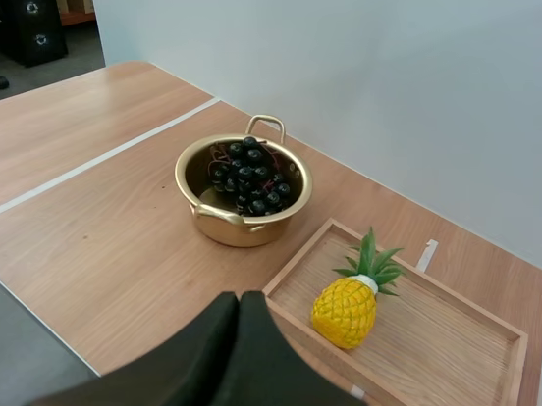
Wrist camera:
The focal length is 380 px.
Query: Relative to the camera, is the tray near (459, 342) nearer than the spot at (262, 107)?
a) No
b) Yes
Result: b)
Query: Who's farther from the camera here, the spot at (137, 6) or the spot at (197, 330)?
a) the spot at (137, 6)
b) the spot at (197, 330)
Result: a)
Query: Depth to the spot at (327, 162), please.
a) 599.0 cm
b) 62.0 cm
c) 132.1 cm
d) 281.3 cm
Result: b)
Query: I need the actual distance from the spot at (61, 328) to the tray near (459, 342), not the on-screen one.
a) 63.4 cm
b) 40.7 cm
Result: b)
